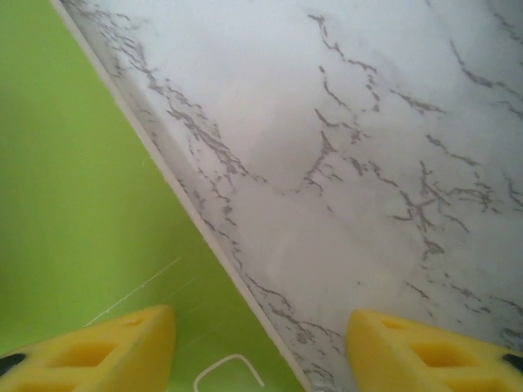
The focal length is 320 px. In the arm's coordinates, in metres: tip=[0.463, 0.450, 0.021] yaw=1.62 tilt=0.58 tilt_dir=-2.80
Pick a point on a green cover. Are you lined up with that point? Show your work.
Green cover: at (73, 180)
Where the gripper would land: (265, 316)
Error right in the image ≈ -0.069 m
Error up in the image ≈ 0.043 m
Image right, in the arm's axes = (cos(yaw), sin(yaw)) = (cos(1.62), sin(1.62)) = (-0.049, 0.999)
Image up, in the arm's axes = (-sin(yaw), cos(yaw)) = (-0.999, -0.049)
Move = error right * image right + error up * image up = -0.069 * (-0.049, 0.999) + 0.043 * (-0.999, -0.049) = (-0.040, -0.071) m
Target = tip + move = (0.463, 0.450) + (-0.040, -0.071) = (0.423, 0.379) m
Length of the move = sqrt((-0.040)^2 + (-0.071)^2) = 0.081 m
Lined up (within 0.02 m)? 0.081 >= 0.02, so no
